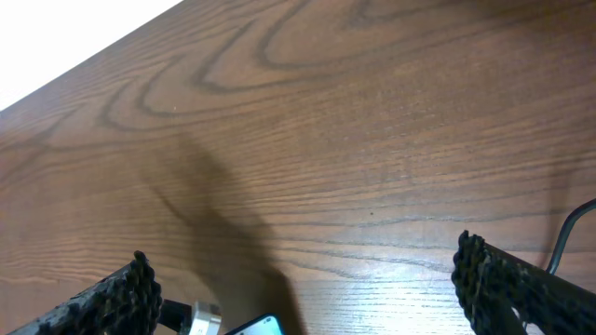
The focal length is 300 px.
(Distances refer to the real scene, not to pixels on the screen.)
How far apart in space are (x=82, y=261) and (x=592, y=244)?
0.656 m

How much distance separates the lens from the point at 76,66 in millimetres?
476

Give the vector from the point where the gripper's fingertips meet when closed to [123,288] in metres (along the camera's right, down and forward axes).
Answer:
(-0.046, -0.002, -0.014)

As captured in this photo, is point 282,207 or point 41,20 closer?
point 282,207

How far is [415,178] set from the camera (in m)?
0.265

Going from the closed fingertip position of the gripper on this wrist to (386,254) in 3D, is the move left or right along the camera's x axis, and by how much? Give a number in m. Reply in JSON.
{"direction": "right", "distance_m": 0.086}

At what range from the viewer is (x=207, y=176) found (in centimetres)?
37.2

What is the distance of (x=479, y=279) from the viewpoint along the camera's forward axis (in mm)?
76

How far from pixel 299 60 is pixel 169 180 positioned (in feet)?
0.764

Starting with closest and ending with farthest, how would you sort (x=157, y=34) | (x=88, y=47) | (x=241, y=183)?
1. (x=241, y=183)
2. (x=157, y=34)
3. (x=88, y=47)

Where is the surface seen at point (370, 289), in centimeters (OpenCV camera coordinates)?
(7.2, 12.0, 29.0)

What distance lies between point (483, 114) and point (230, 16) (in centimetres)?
27.7

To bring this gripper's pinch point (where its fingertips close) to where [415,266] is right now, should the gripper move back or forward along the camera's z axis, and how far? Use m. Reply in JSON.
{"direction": "forward", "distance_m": 0.175}

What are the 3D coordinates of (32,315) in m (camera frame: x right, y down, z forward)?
(-0.530, 0.302, 0.604)

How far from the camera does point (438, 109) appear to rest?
254mm

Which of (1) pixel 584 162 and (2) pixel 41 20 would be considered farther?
(2) pixel 41 20

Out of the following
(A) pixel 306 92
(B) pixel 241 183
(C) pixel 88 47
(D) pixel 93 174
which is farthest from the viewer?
(D) pixel 93 174

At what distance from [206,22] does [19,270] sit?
2.149 feet

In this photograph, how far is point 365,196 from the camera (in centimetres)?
28.6

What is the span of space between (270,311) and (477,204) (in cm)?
24.3

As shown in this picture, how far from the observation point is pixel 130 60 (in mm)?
419

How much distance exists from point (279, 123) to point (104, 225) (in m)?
0.352

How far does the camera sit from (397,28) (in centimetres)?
26.3

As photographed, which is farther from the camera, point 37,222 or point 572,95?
point 37,222

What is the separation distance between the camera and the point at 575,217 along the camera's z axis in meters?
0.218

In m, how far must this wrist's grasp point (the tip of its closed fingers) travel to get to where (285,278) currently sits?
0.253

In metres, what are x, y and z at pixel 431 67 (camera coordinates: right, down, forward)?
(0.115, -0.083, 0.254)
